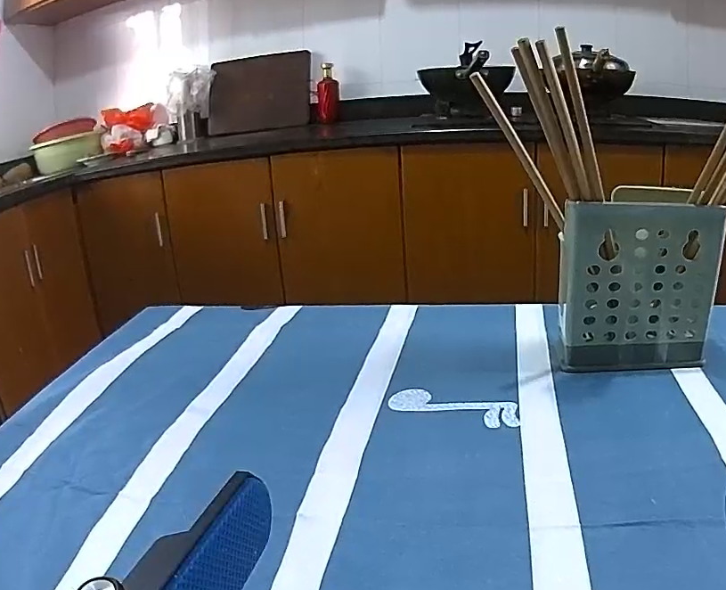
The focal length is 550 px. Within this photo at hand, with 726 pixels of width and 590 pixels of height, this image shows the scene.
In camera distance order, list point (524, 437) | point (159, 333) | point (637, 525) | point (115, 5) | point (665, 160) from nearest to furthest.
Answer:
point (637, 525) → point (524, 437) → point (159, 333) → point (665, 160) → point (115, 5)

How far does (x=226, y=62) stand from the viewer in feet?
6.526

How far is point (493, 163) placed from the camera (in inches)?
57.29

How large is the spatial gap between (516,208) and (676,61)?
102.3cm

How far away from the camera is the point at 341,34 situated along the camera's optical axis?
193.3 cm

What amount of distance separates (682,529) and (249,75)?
2.089m

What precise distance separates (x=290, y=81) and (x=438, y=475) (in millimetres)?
1909

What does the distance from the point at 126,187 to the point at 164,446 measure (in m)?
1.498

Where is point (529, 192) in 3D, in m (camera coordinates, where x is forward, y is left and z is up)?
(1.465, -0.455, 0.291)

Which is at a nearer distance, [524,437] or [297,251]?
[524,437]

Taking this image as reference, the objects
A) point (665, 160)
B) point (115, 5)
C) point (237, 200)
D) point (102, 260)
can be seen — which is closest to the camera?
point (665, 160)

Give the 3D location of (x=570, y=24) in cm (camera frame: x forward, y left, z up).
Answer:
(177.0, -71.7, 102.4)

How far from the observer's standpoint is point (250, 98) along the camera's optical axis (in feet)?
6.565

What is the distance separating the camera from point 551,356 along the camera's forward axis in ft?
1.481

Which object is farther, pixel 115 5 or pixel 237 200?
pixel 115 5

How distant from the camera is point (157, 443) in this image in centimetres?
38.3

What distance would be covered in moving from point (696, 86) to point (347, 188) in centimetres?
141.3

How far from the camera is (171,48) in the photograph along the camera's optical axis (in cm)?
206.0

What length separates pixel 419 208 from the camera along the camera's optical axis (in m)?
1.533

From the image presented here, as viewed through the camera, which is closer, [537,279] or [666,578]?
[666,578]

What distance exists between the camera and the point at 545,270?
1.533 m

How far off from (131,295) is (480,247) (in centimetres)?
117.3

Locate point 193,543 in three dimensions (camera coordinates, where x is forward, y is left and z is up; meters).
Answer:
(0.089, 0.033, -0.043)
